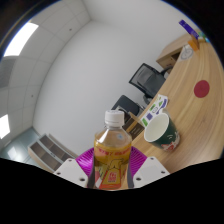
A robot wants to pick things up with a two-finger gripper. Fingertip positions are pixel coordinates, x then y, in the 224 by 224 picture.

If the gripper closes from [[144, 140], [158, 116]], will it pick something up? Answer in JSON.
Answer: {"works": false, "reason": "slips"}

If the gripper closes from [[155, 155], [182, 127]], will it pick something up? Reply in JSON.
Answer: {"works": false, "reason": "slips"}

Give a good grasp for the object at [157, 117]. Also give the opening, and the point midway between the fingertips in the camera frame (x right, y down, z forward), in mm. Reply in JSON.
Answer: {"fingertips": [[153, 146], [174, 120]], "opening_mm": 90, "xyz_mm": [139, 60, 198]}

